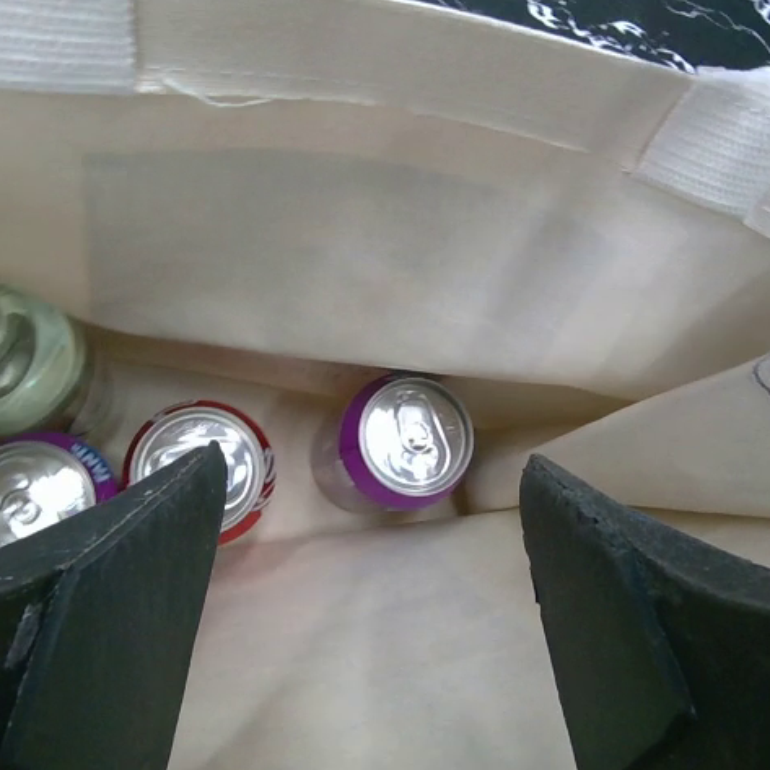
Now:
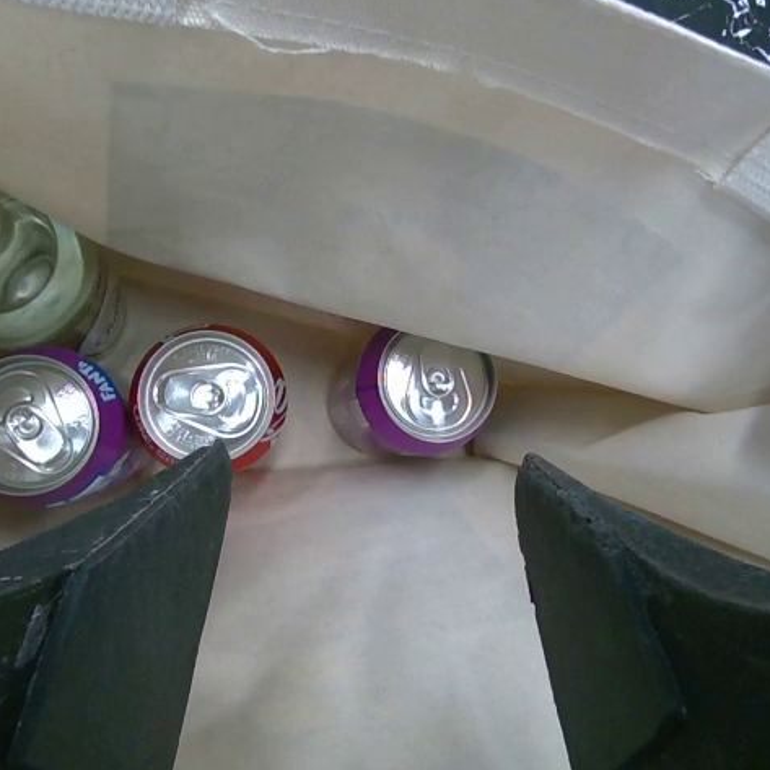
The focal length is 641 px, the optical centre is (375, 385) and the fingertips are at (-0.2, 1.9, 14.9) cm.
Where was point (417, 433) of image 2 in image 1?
[401, 488]
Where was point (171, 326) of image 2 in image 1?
[160, 405]
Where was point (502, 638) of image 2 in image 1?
[496, 672]
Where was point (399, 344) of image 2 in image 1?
[377, 403]
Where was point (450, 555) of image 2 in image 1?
[437, 602]
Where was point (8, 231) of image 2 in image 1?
out of view
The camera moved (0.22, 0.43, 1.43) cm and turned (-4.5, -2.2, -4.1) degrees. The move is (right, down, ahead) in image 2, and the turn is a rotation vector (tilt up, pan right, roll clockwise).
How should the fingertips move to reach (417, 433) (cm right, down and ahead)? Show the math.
Same point in image 1: (401, 488)
Lens distortion: small
Without the rotation = (401, 488) rotated by (4.5, 2.2, 4.1) degrees = (420, 440)
Disparity in y = 440 - 433 = 7 px, too small to triangulate
Estimated depth ≈ 27.7 cm
Right of the camera = (x - centre x) × depth / focal length = (417 - 375) × 27.7 / 641 = 1.8 cm
Down from the camera = (y - centre y) × depth / focal length = (433 - 385) × 27.7 / 641 = 2.1 cm
From the fingertips = (right, down, depth) - fingertips = (1.8, 2.1, 27.7) - (-0.2, 1.9, 14.9) = (2.0, 0.2, 12.8) cm
Between the fingers? no
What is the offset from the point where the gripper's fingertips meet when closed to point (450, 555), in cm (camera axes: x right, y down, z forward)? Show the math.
Same point in image 1: (437, 602)
Lens distortion: small
Without the rotation = (437, 602) rotated by (4.5, 2.2, 4.1) degrees = (447, 553)
Disparity in x = 447 - 450 = -3 px, too small to triangulate
Estimated depth ≈ 25.6 cm
Right of the camera = (x - centre x) × depth / focal length = (450 - 375) × 25.6 / 641 = 3.0 cm
Down from the camera = (y - centre y) × depth / focal length = (555 - 385) × 25.6 / 641 = 6.8 cm
From the fingertips = (right, down, depth) - fingertips = (3.0, 6.8, 25.6) - (-0.2, 1.9, 14.9) = (3.2, 4.9, 10.7) cm
Between the fingers? no
